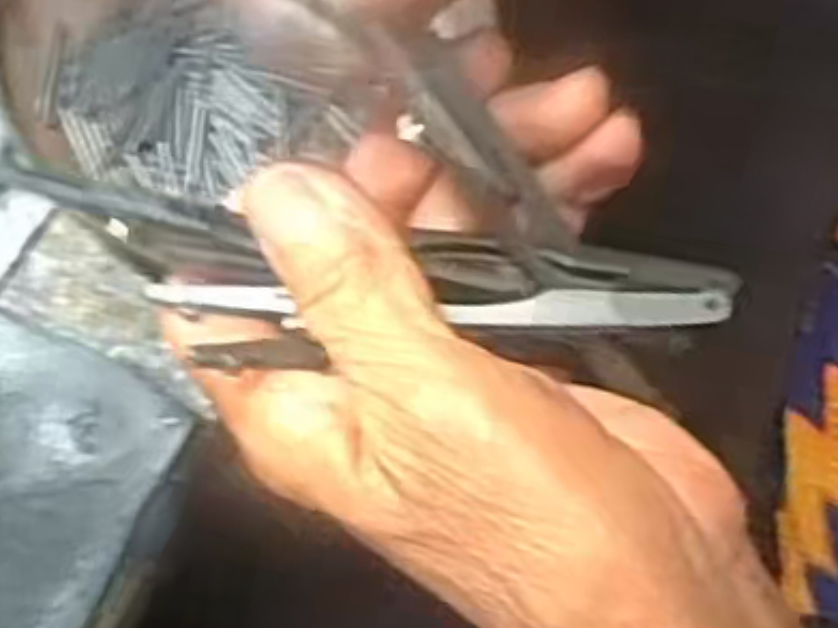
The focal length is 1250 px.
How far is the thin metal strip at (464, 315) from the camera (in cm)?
22.6
